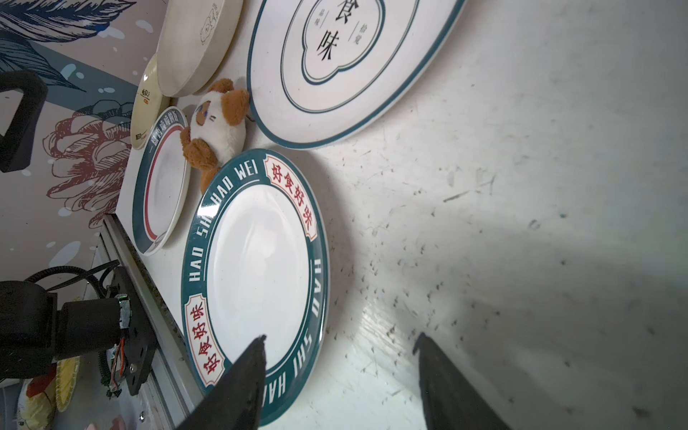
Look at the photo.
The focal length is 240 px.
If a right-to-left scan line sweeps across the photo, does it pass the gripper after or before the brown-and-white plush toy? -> before
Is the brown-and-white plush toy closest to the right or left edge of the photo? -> left
